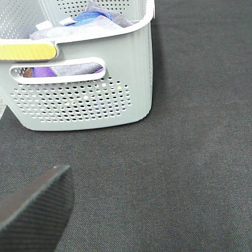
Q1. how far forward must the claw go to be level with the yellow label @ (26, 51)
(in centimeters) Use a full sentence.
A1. The remaining forward travel before the fingers are even with the yellow label @ (26, 51) is 19.9 cm.

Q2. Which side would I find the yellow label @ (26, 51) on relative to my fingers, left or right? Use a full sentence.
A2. Relative to the gripper, the yellow label @ (26, 51) is on the left.

